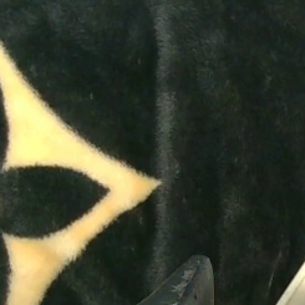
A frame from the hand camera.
**Let me know the depth of the point at column 36, row 77.**
23.7 centimeters

**What depth does the camera see the point at column 72, row 130 at?**
23.3 centimeters

**Estimate the camera's range to the point at column 174, row 11.**
24.6 centimeters

**Where along the depth axis is the point at column 7, row 268, counting from the camera?**
22.3 centimeters

**What distance separates the point at column 253, row 210 from the point at column 7, row 268?**
10.3 centimeters

